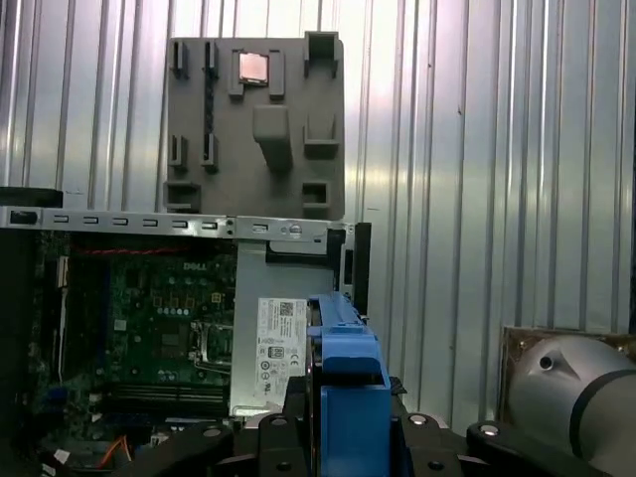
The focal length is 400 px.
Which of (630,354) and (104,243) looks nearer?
(104,243)

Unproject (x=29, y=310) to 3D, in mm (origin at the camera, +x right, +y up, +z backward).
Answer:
(-318, -75, -434)

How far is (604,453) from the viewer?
341 mm

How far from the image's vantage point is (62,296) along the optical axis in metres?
0.376

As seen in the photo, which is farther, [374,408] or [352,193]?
[352,193]

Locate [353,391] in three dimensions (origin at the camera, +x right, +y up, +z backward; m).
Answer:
(0.011, -0.045, -0.119)

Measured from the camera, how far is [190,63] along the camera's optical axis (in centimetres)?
46.5

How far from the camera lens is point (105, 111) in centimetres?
46.9

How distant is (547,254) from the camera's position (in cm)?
47.9

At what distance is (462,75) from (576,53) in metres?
0.149

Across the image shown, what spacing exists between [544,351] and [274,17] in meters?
0.507

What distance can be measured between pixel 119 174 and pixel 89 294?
14.8 cm

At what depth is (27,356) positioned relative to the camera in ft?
1.421

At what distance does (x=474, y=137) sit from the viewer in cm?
48.1

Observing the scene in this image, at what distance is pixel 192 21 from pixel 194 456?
51.3 cm

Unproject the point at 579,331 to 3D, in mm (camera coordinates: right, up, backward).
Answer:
(320, -107, -472)

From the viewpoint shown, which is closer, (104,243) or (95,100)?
(104,243)

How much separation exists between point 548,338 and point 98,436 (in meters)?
0.528

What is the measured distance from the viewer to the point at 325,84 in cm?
46.9

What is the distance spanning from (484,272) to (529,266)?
0.056 m

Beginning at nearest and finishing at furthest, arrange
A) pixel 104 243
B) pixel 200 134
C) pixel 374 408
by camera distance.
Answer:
pixel 374 408 < pixel 104 243 < pixel 200 134

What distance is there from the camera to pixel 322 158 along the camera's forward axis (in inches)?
18.30

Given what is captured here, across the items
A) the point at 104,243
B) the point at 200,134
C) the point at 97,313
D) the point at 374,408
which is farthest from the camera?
the point at 200,134
